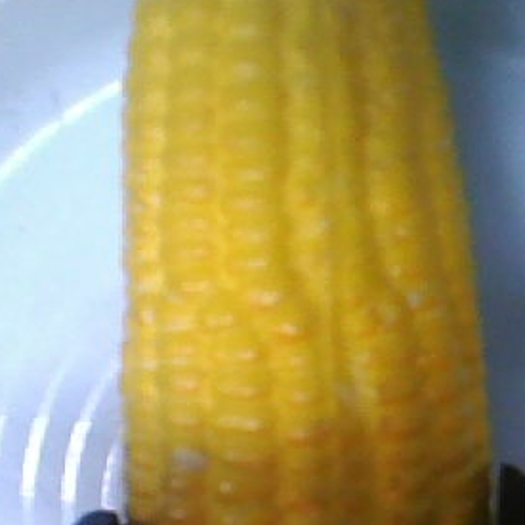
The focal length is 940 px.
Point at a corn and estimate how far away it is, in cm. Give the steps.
Position in the image: (306, 407)
Edges: (125, 346), (478, 336)
Size in the image = sqrt((478 - 125)^2 + (346 - 336)^2) = 353 px
True size: about 4.2 cm
Depth = focal length * true size / size in the image = 940 * 4.2 / 353 = 11.2 cm
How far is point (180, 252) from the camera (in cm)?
10.3
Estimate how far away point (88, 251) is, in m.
0.15
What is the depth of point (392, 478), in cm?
10.5
